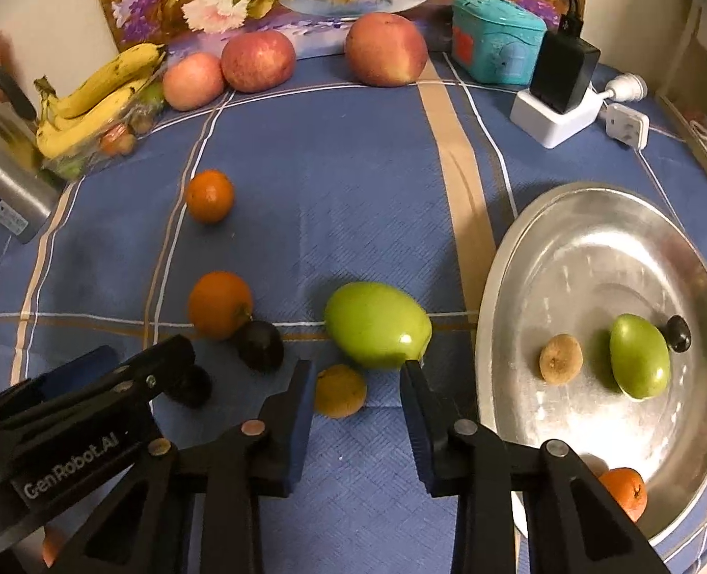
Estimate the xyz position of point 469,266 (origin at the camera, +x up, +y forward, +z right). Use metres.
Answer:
(0.012, 0.169, 0.066)

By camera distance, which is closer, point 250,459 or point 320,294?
point 250,459

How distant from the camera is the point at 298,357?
16.0 centimetres

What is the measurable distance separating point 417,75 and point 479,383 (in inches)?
10.19

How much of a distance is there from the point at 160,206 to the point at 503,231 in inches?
10.11

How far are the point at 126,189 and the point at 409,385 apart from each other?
11.89 inches

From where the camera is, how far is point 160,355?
10.9 centimetres

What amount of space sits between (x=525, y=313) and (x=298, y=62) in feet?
1.133

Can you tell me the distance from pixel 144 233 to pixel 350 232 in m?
0.167

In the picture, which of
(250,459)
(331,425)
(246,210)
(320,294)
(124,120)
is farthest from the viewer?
(124,120)

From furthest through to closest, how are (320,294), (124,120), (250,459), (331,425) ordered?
(124,120)
(320,294)
(331,425)
(250,459)

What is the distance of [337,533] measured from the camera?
12.2 cm

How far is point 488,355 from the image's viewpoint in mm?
120

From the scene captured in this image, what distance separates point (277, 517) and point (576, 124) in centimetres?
36.5

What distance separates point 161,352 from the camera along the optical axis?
0.367ft

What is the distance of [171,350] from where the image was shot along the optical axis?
0.391 feet

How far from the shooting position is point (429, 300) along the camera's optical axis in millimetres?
164

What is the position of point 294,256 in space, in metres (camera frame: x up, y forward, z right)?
(0.018, 0.183, -0.035)

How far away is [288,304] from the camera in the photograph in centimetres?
17.2

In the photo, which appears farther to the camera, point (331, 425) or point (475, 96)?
point (475, 96)

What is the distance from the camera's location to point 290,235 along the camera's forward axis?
0.188 m

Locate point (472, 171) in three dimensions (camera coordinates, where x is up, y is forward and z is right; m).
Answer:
(0.078, 0.189, 0.080)

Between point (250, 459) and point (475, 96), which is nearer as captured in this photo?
point (250, 459)
